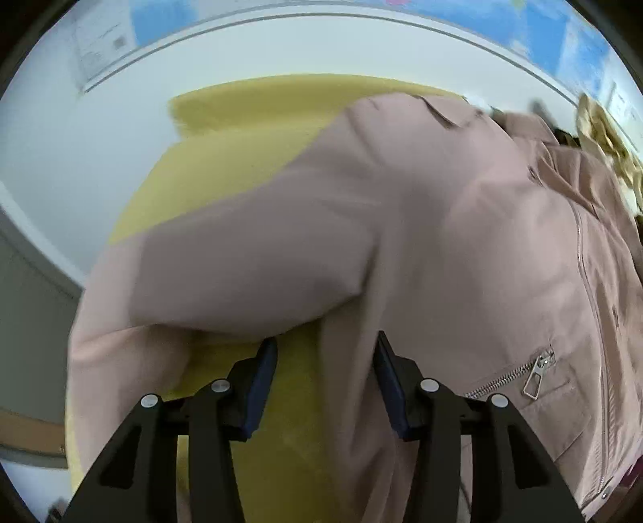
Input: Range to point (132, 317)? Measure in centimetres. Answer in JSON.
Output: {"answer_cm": 8.6}
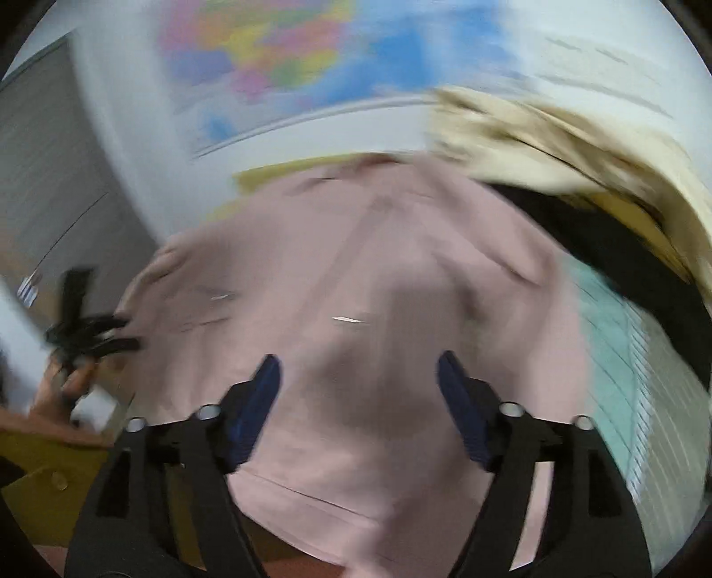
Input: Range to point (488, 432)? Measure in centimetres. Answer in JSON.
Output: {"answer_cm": 6.6}
